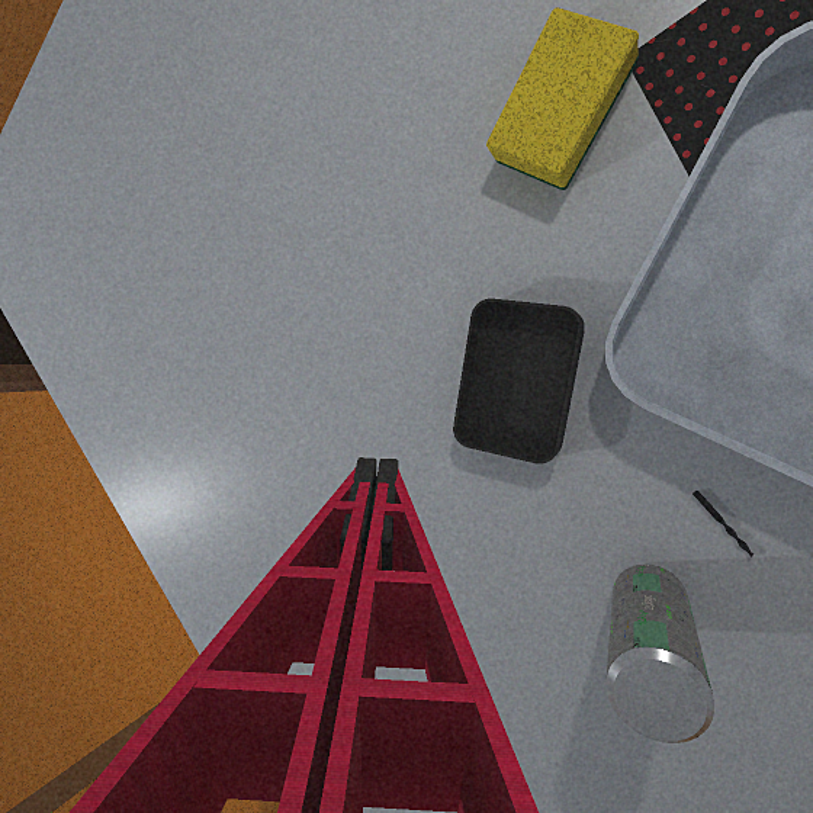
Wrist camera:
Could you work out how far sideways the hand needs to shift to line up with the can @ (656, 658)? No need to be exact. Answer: right 6 in
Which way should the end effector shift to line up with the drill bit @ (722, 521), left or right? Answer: right
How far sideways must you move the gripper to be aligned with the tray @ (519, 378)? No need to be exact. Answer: right 4 in
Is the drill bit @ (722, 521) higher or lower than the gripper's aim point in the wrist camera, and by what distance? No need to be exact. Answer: down 6 in
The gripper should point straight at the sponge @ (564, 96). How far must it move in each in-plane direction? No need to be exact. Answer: right 4 in and up 4 in
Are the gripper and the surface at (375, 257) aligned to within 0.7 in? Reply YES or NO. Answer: NO
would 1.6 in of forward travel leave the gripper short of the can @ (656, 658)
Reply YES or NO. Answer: YES
